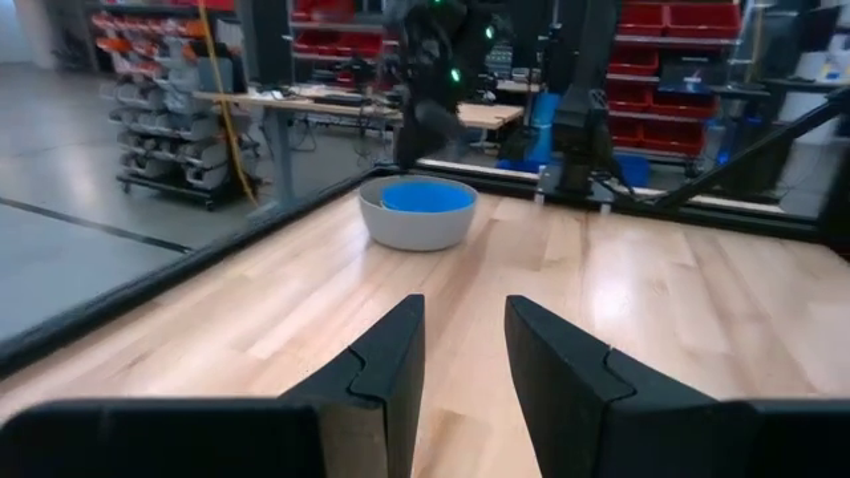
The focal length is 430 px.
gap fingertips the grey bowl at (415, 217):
408 millimetres
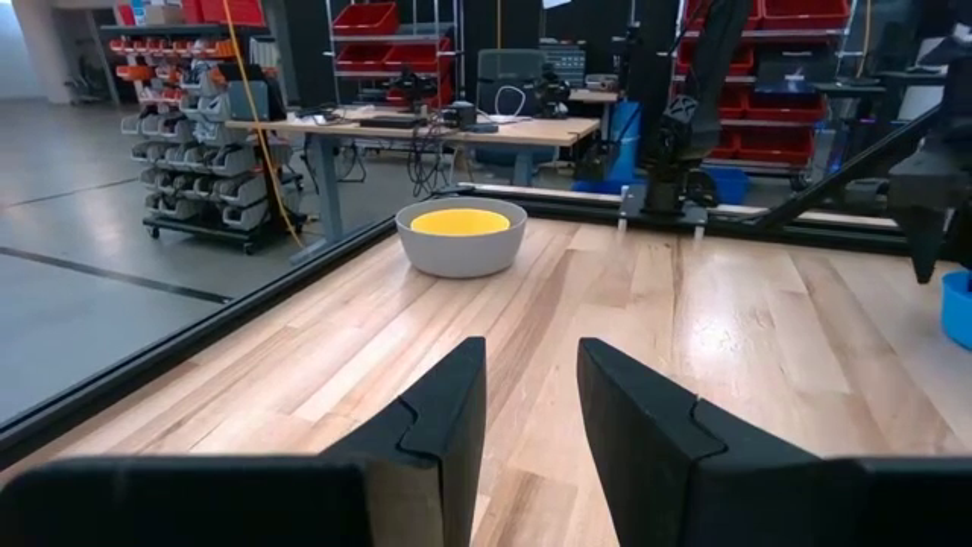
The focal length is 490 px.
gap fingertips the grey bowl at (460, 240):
444 millimetres
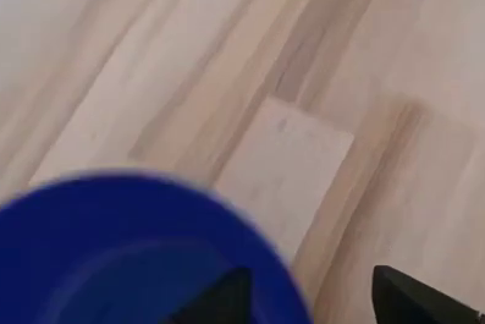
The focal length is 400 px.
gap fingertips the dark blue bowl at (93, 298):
92 millimetres
